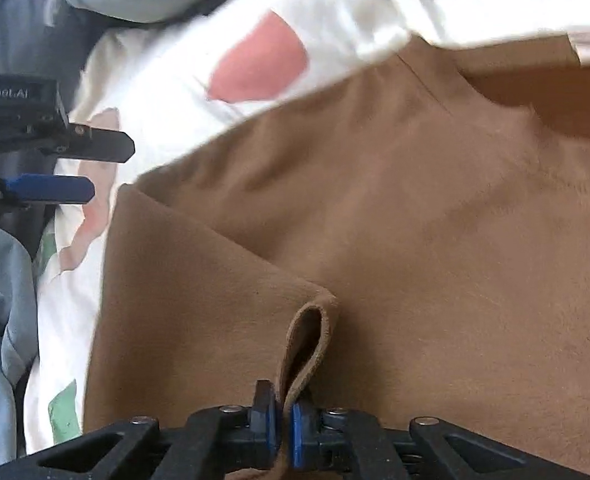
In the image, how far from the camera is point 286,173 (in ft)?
0.712

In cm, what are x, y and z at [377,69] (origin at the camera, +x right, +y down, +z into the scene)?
(4.5, -9.6, 21.2)

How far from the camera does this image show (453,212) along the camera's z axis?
158mm

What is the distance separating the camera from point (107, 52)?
1.209 feet

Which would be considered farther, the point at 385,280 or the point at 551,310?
the point at 385,280

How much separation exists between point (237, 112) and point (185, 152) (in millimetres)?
44

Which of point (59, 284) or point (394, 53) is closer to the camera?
point (394, 53)

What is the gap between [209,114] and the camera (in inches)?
10.03

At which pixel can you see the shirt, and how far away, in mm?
[456, 227], 155 mm

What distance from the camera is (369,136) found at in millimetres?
202

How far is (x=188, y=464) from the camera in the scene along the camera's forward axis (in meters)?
0.065

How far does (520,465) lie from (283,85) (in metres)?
0.231

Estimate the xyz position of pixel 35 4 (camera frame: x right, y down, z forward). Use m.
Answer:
(-0.275, -0.269, 0.326)

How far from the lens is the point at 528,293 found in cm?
12.8

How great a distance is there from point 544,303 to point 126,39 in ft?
1.415

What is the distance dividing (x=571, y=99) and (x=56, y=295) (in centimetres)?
38.9

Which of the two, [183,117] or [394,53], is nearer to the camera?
[394,53]

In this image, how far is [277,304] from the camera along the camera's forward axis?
0.151 metres
